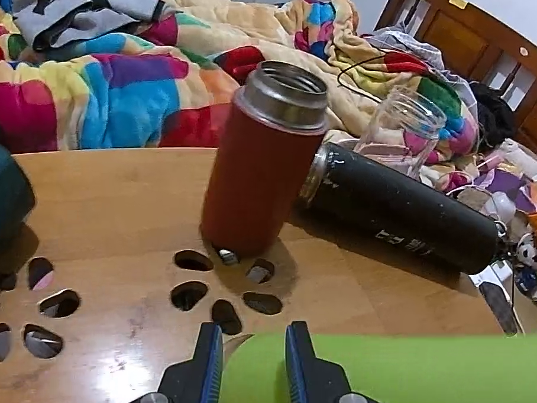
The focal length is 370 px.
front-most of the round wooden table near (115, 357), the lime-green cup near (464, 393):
lime-green cup
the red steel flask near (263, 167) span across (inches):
2.2
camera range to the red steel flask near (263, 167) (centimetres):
20.5
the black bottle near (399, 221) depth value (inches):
11.4
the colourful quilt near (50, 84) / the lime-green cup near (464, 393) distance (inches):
20.5
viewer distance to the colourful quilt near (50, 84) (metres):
0.395
